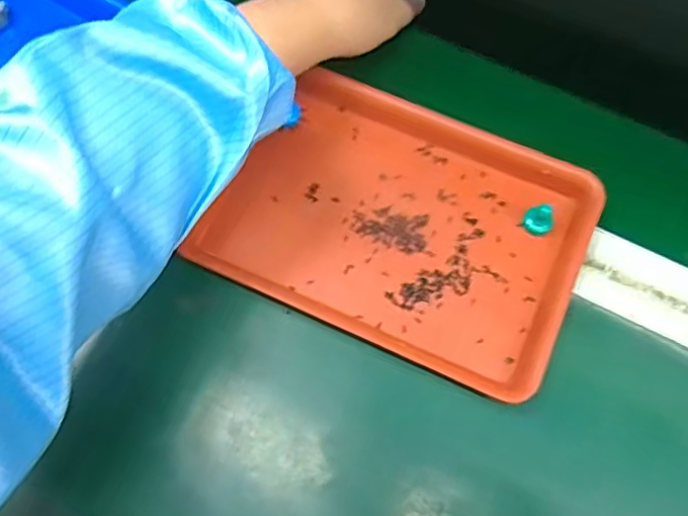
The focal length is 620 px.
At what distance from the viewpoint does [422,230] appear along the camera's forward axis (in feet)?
1.312

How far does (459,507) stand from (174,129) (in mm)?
255

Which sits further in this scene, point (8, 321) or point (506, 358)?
point (506, 358)

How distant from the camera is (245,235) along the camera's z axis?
397 millimetres

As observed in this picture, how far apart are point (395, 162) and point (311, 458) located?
0.197m

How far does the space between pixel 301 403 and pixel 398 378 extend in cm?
5.9

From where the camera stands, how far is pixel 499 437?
35.7 cm

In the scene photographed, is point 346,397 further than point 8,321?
Yes

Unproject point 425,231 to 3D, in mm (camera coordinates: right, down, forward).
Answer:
(53, -17, 399)

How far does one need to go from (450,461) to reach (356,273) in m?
0.125

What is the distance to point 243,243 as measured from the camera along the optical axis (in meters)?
0.394

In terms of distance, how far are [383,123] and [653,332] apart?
218 millimetres

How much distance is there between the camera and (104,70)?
0.887 feet

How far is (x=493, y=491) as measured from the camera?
349 mm

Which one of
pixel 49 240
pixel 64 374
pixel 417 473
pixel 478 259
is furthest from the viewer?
pixel 478 259

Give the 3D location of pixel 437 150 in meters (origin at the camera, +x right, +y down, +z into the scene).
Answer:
(0.064, -0.073, 0.420)

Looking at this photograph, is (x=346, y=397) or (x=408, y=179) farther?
(x=408, y=179)

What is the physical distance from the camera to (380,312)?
0.381m

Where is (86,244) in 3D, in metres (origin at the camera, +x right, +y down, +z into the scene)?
(-0.102, -0.005, 0.244)

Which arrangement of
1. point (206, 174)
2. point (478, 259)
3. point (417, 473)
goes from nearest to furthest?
point (206, 174)
point (417, 473)
point (478, 259)

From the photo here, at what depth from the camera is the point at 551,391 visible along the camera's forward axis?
1.193 ft

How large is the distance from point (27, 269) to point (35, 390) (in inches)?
2.12

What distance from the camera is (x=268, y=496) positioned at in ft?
1.147
